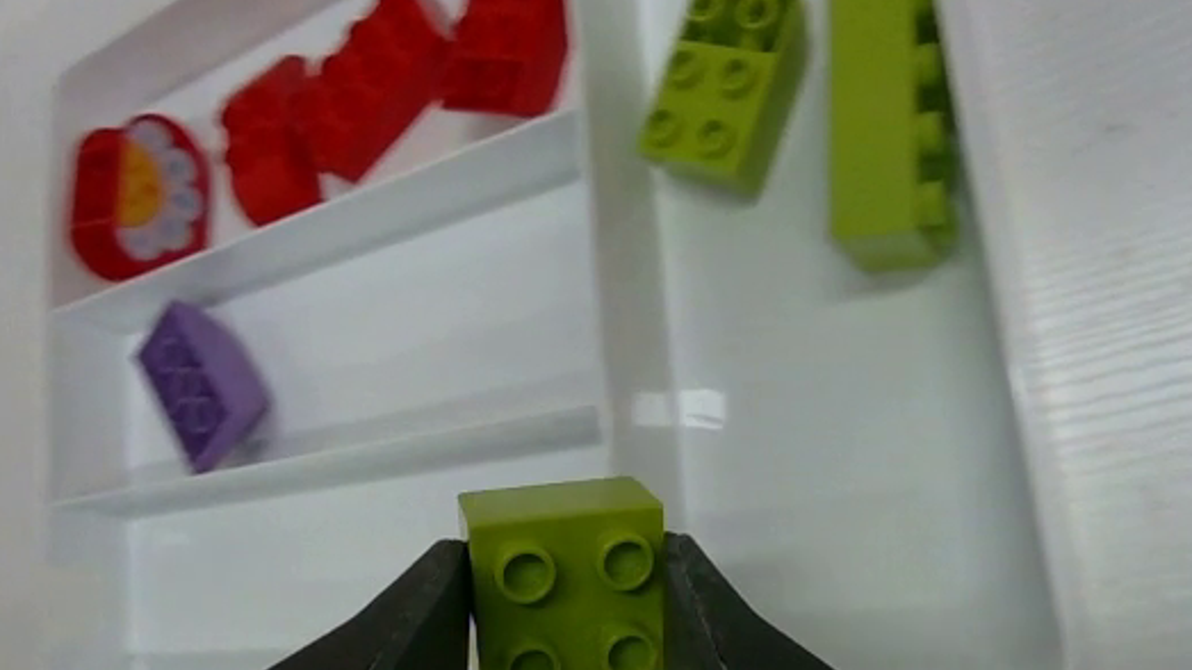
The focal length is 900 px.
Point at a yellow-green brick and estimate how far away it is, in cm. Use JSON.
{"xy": [739, 53], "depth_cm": 22.9}
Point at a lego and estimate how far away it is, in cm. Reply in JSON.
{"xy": [566, 559], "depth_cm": 13.8}
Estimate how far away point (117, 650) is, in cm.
36.7
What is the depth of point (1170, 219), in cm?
19.7
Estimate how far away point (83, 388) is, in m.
0.37
